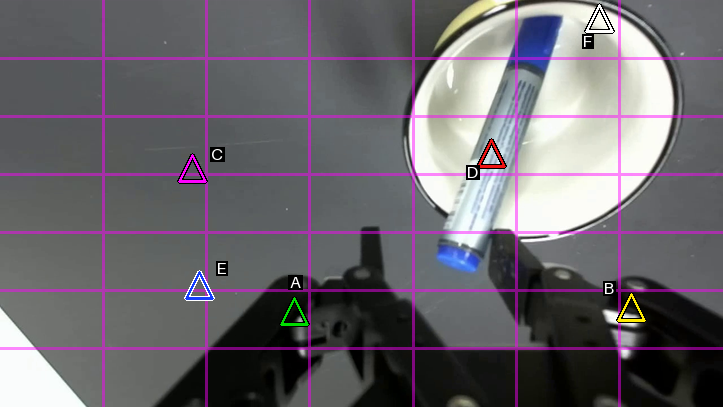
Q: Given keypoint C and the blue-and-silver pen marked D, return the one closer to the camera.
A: blue-and-silver pen marked D
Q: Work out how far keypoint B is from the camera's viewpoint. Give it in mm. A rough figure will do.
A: 113
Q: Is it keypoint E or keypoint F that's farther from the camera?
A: keypoint E
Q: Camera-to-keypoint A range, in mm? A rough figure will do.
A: 106
